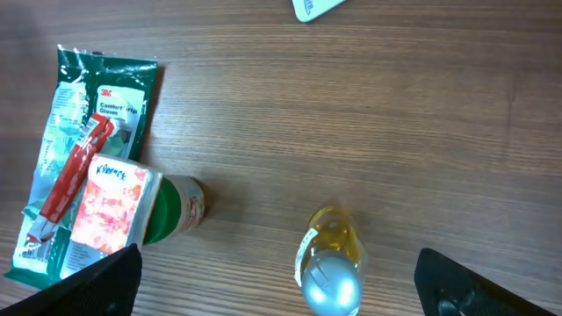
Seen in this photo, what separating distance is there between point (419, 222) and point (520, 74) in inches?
7.19

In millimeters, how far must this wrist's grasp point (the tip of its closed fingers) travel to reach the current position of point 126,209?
178

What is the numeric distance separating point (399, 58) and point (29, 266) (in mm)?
496

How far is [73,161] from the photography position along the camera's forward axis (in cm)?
30.3

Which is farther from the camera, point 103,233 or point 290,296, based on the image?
point 290,296

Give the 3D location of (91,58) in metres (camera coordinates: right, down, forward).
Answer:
(-0.237, -0.126, 0.359)

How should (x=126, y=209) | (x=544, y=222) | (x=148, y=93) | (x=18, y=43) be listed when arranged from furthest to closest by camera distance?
(x=18, y=43)
(x=148, y=93)
(x=544, y=222)
(x=126, y=209)

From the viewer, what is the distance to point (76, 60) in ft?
1.182

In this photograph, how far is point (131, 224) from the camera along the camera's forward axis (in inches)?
8.91

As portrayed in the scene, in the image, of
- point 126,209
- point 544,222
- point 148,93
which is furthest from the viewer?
point 148,93

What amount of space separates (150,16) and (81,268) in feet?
1.052

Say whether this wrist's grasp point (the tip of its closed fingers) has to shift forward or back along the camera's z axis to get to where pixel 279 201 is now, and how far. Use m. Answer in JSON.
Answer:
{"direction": "forward", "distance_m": 0.220}

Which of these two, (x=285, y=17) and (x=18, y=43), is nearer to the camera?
(x=285, y=17)

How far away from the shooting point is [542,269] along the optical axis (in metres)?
0.269

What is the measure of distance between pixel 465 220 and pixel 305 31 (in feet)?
0.873

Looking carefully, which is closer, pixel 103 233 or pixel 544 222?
pixel 103 233

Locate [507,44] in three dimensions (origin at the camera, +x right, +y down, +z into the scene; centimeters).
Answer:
(23.8, -11.7, 29.2)

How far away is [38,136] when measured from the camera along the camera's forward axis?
37.5 cm

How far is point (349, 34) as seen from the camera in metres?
0.320

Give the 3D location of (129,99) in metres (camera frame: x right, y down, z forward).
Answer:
(-0.178, -0.069, 0.340)

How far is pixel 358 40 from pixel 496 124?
0.166 meters

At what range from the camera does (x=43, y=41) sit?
38.9cm

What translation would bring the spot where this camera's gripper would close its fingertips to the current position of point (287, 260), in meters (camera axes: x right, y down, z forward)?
(0.010, 0.077, 0.213)

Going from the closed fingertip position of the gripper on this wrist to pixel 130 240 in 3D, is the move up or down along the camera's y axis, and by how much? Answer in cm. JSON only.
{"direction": "down", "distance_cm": 3.2}

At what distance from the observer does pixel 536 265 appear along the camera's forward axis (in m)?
0.270

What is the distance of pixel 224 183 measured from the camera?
32.7cm

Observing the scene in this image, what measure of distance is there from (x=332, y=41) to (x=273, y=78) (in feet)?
0.257
